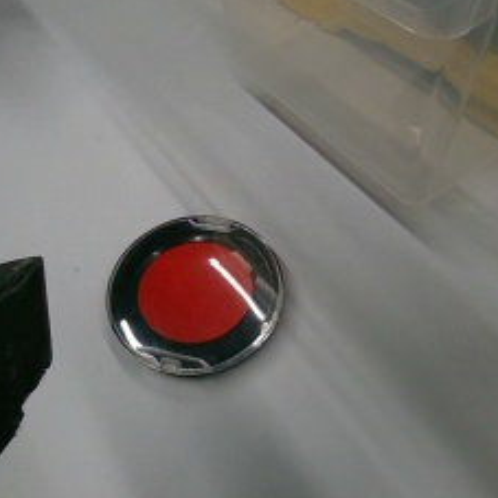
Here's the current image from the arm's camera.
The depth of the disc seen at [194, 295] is 16.7 cm.
